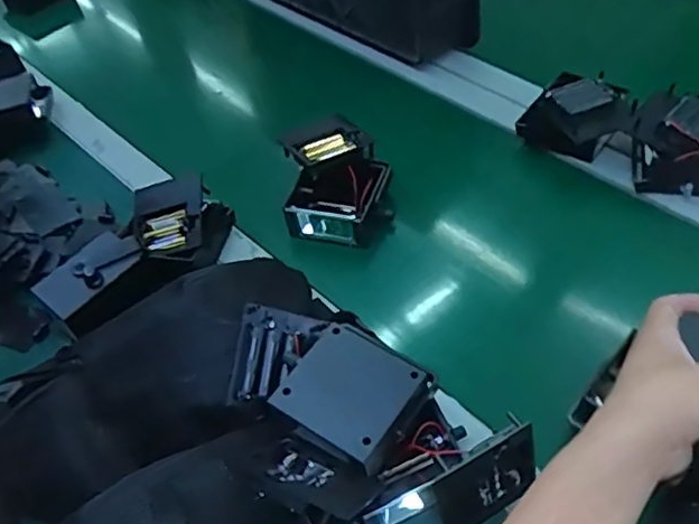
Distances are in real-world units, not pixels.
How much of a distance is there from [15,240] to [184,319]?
29.9 cm

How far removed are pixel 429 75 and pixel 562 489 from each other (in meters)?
0.623

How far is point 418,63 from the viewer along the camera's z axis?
2.798 feet

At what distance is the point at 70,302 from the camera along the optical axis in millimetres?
563

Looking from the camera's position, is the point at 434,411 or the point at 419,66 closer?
the point at 434,411

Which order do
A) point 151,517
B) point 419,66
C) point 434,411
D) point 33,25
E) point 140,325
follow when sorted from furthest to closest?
point 33,25 > point 419,66 > point 140,325 > point 434,411 > point 151,517

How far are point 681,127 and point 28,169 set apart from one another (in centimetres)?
71.4

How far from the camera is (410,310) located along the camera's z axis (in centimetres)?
136.3

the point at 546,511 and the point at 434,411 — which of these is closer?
the point at 546,511

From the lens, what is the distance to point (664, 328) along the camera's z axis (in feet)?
1.379

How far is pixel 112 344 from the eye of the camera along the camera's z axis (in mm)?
527

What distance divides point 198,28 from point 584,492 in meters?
1.320

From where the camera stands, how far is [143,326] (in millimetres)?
532

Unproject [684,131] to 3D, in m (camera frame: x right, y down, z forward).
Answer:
(0.327, -0.125, 0.628)

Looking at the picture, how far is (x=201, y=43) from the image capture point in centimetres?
146.2

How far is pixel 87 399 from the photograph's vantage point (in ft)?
1.640

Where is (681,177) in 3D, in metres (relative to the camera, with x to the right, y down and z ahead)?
(0.331, -0.083, 0.637)

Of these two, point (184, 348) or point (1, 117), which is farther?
point (1, 117)

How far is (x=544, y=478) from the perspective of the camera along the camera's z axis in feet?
1.231

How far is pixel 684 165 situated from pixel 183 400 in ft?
1.699

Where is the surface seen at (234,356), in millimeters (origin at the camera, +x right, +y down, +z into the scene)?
(-86, 74, 499)

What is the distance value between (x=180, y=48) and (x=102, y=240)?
108.3 centimetres

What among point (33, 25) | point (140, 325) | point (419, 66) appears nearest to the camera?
point (140, 325)
